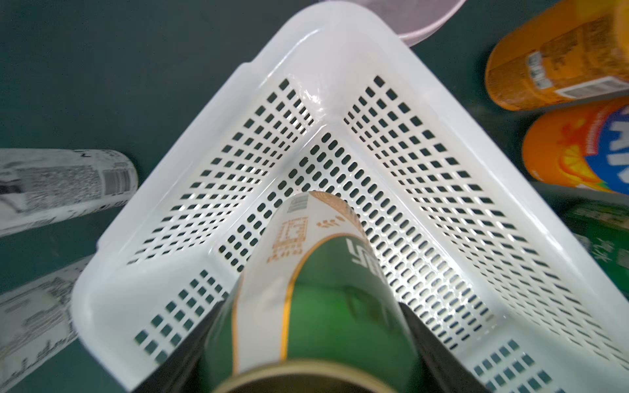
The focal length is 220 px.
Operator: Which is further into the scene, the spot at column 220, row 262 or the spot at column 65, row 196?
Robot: The spot at column 220, row 262 is further.
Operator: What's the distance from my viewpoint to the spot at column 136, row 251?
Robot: About 14.5 centimeters from the camera.
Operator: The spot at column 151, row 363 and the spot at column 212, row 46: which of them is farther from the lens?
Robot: The spot at column 212, row 46 is deeper.
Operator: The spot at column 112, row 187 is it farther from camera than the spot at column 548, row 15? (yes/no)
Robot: Yes
